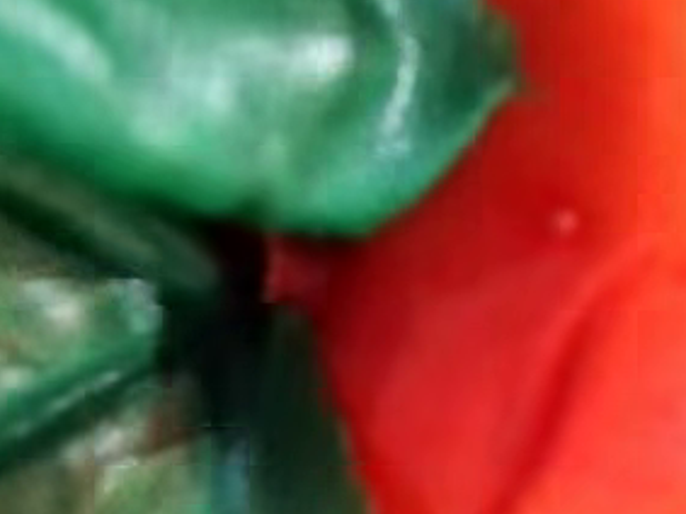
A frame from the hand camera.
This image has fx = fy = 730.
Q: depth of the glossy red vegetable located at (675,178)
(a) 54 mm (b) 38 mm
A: a
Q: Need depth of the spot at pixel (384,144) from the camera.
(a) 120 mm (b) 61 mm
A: b
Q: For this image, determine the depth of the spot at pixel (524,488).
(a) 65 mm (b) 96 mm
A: a
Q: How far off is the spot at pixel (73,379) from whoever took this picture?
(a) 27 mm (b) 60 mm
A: b
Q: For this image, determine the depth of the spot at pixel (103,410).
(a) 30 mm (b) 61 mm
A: b
